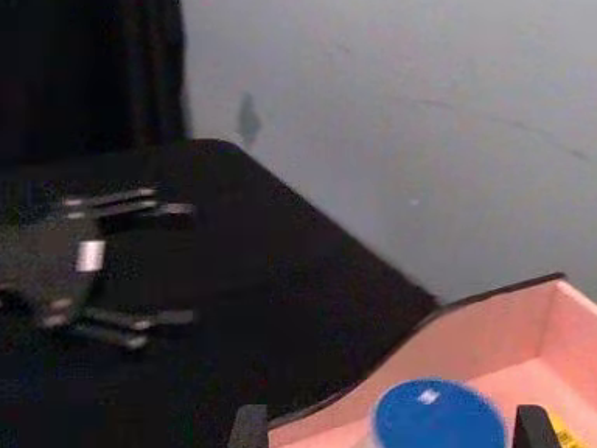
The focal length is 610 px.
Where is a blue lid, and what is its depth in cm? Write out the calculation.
Pixel: (437, 425)
Edges: (373, 430), (504, 430)
Apparent size = 504 − 373 = 131 px
Actual size ≈ 4.8 cm
Distance = focal length × actual size ÷ apparent size = 610 × 4.8 ÷ 131 = 22.4 cm
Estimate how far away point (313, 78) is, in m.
0.639
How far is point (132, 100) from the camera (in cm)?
91.0
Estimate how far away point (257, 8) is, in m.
0.701
